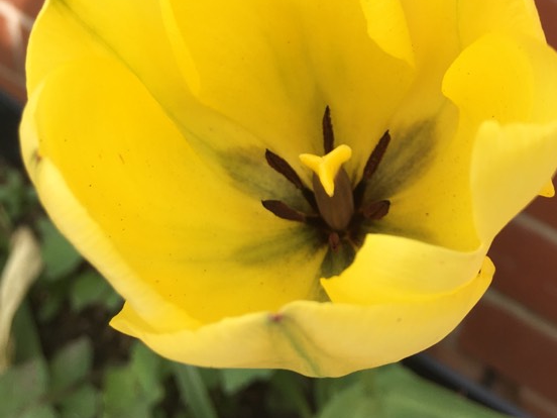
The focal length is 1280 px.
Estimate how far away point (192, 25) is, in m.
0.199
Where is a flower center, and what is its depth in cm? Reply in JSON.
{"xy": [332, 191], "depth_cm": 20.0}
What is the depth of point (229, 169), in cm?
21.6
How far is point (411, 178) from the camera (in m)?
0.215
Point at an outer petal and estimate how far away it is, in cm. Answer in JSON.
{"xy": [318, 334], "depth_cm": 16.8}
